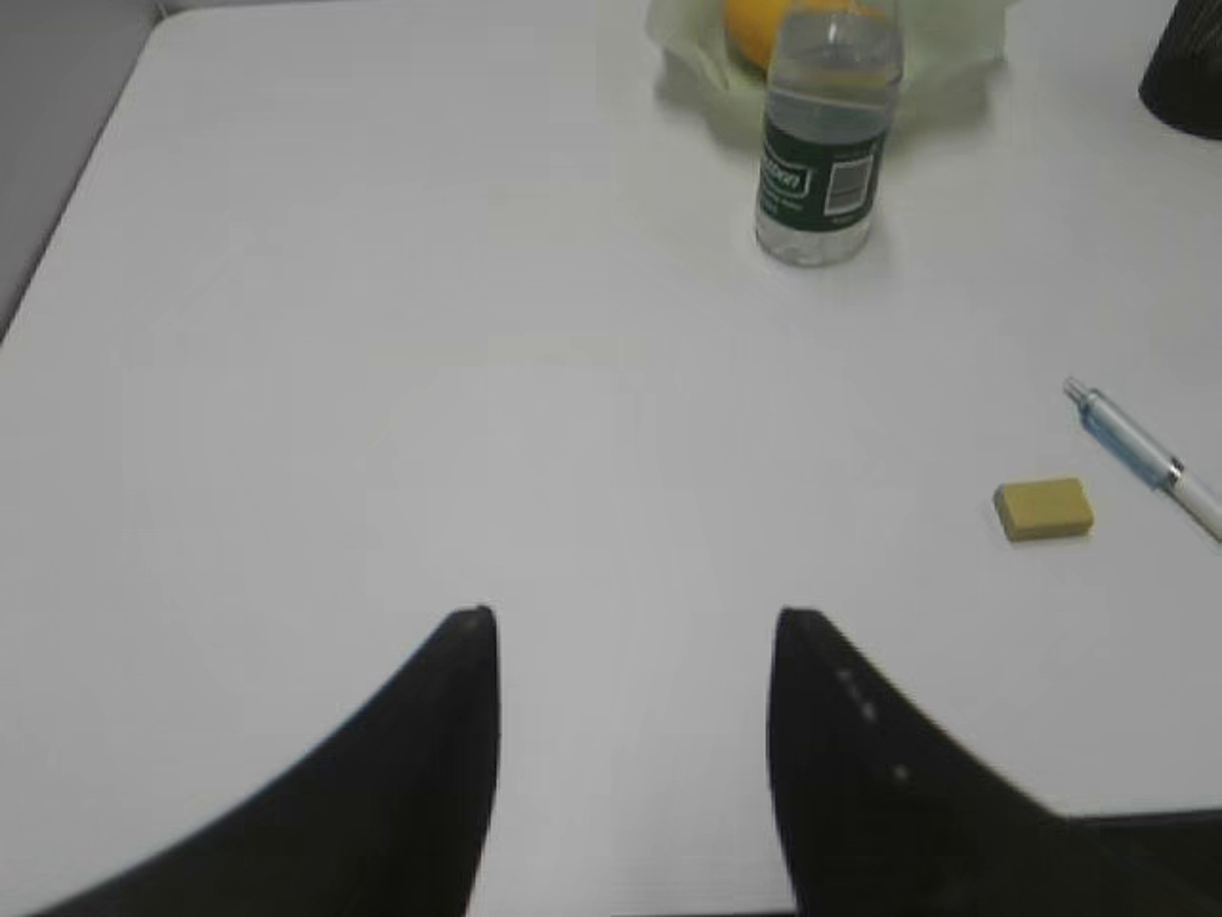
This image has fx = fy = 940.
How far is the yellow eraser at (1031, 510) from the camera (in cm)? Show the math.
Real size ≈ 3.4 cm
Edges: (1000, 514), (1089, 505)
Size in the image = √((1089 − 1000)² + (514 − 505)²) = 89 px
Depth = focal length × real size / size in the image = 940 × 3.4 / 89 = 35.9 cm
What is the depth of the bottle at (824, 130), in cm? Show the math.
Real size ≈ 5.4 cm
Edges: (765, 126), (885, 136)
Size in the image = √((885 − 765)² + (136 − 126)²) = 120 px
Depth = focal length × real size / size in the image = 940 × 5.4 / 120 = 42.3 cm
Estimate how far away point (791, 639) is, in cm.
10.9
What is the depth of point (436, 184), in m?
0.53
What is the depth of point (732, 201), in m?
0.51
